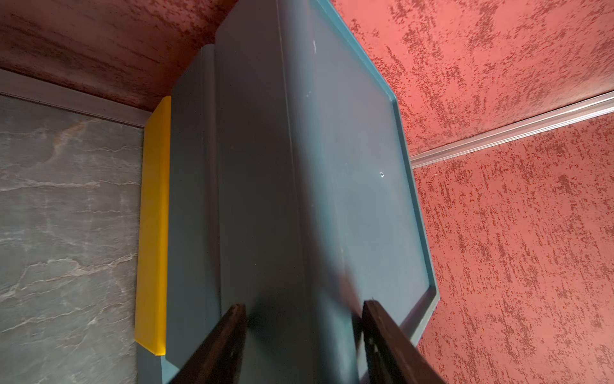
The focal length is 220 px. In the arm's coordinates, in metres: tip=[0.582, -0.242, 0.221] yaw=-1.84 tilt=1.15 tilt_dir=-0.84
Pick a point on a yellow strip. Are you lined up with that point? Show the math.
Yellow strip: at (150, 316)
Where the gripper would land, going straight down: (304, 312)
Gap right in the picture ~ -0.013 m
Gap up in the picture ~ -0.010 m
Picture right, in the arm's axes = (cos(yaw), sin(yaw)) = (cos(-1.84), sin(-1.84)) = (-0.266, -0.964)
Picture up, in the arm's axes = (-sin(yaw), cos(yaw)) = (0.964, -0.266)
Move = gap right * picture right + gap up * picture up = -0.013 * (-0.266, -0.964) + (-0.010) * (0.964, -0.266) = (-0.006, 0.015) m
Target = tip + move = (0.582, -0.242) + (-0.006, 0.015) = (0.576, -0.227) m
Distance to move = sqrt((-0.006)**2 + 0.015**2) = 0.016 m
Lined up (within 0.02 m)? 0.016 < 0.02, so yes
